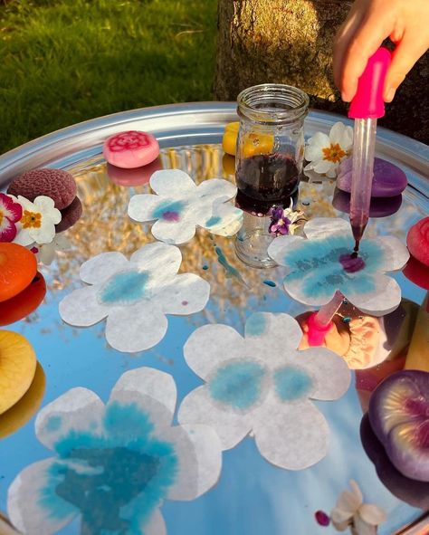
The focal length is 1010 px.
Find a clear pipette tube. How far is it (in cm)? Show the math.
Pixel: (362, 175)
Endpoints: (357, 252), (366, 119)
Size in the image = √((366 − 357)² + (252 − 119)²) = 133 px
True size ≈ 10.0 cm
Depth = focal length × true size ÷ size in the image = 1010 × 10.0 ÷ 133 = 75.9 cm
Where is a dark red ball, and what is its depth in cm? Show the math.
Pixel: (45, 186)
Endpoints: (11, 183), (76, 189)
Size in the image = √((76 − 11)² + (189 − 183)²) = 65 px
True size ≈ 5.5 cm
Depth = focal length × true size ÷ size in the image = 1010 × 5.5 ÷ 65 = 85.5 cm
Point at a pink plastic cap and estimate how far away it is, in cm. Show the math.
Pixel: (371, 88)
Endpoints: (362, 118), (383, 47)
Size in the image = √((383 − 362)² + (118 − 47)²) = 74 px
True size ≈ 5.2 cm
Depth = focal length × true size ÷ size in the image = 1010 × 5.2 ÷ 74 = 71.0 cm
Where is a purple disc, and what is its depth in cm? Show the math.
Pixel: (380, 181)
Endpoints: (338, 174), (406, 182)
Size in the image = √((406 − 338)² + (182 − 174)²) = 68 px
True size ≈ 5.8 cm
Depth = focal length × true size ÷ size in the image = 1010 × 5.8 ÷ 68 = 86.1 cm
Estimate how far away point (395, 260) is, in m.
0.80
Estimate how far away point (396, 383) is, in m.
0.68
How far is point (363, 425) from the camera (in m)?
0.68
